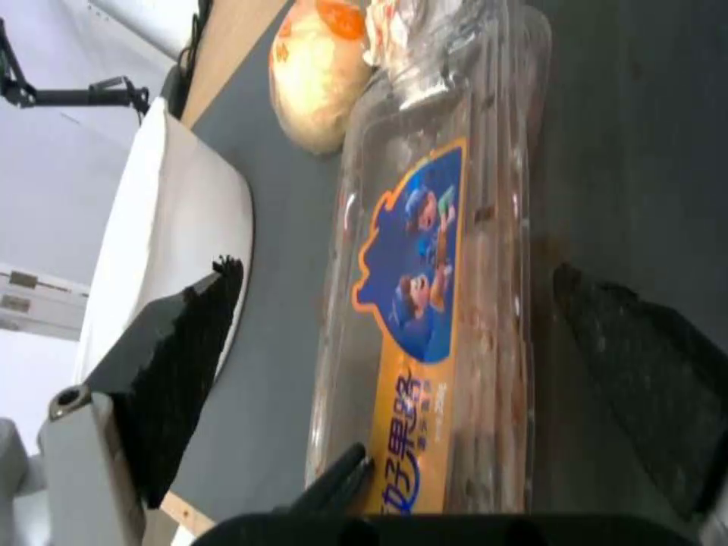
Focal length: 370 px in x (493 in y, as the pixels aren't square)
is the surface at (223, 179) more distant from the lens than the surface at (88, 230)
No.
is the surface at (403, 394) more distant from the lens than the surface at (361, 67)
No.
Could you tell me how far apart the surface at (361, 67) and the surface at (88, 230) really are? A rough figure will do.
Around 1.05 meters.
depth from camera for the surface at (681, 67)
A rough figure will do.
Around 0.13 meters.
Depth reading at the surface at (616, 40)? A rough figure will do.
Around 0.15 meters.
